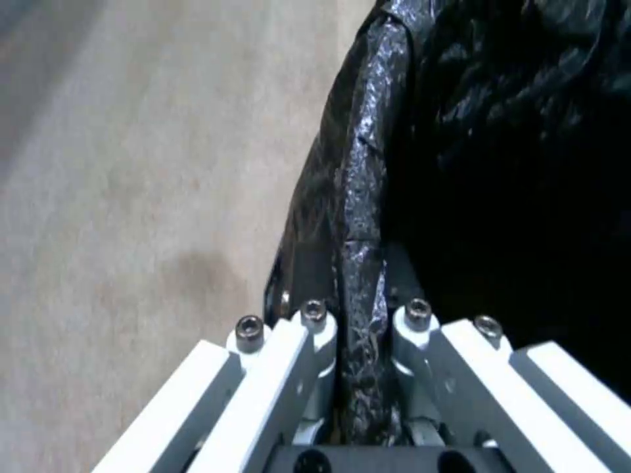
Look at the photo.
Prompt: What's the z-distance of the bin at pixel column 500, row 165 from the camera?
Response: 17.7 cm

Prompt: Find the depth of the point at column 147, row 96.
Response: 50.6 cm

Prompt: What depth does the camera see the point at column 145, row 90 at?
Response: 51.1 cm

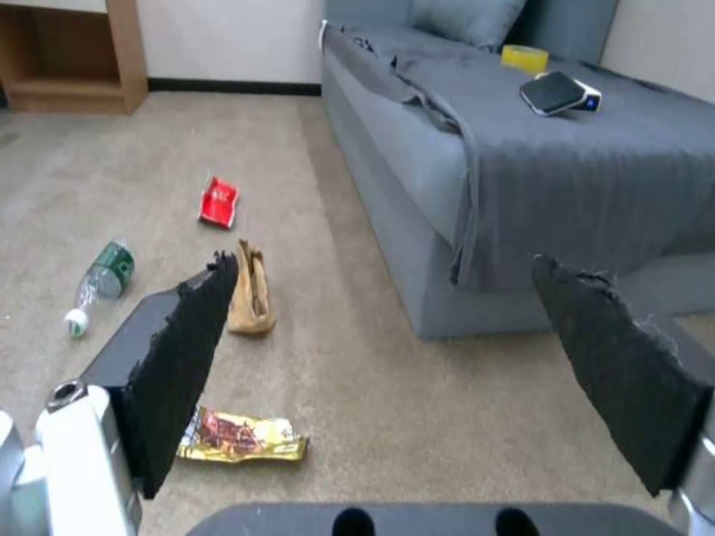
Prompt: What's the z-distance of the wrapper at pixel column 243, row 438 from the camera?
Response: 50.6 cm

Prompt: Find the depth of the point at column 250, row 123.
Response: 149.5 cm

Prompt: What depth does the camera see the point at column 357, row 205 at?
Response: 106.1 cm

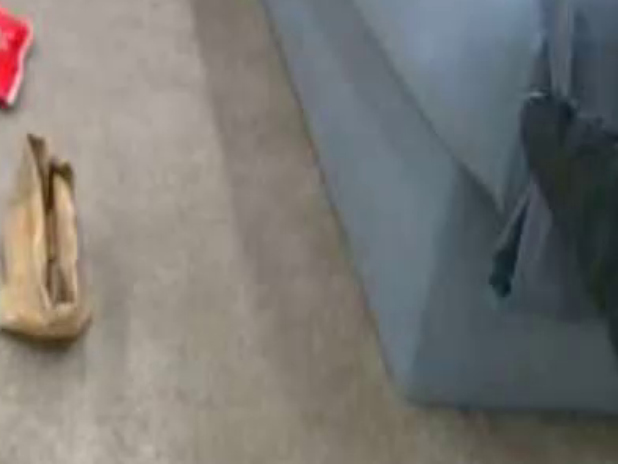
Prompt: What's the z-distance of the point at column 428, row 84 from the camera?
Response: 57.9 cm

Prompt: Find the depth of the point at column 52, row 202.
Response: 68.6 cm

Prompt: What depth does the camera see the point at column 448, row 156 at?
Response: 57.9 cm

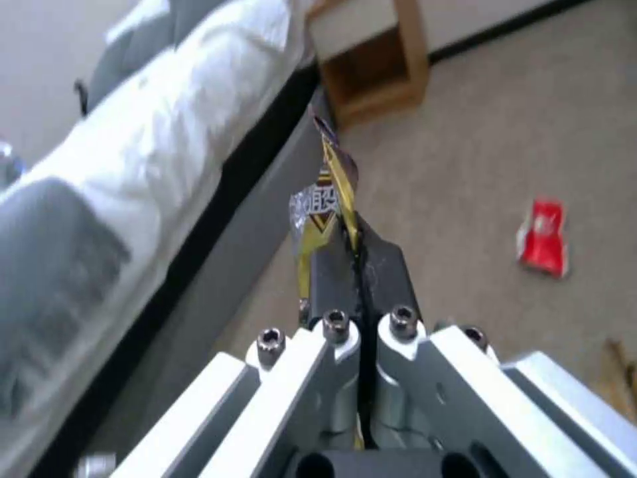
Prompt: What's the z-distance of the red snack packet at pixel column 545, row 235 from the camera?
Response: 68.3 cm

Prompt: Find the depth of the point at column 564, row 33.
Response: 120.2 cm

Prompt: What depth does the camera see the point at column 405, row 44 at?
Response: 129.9 cm

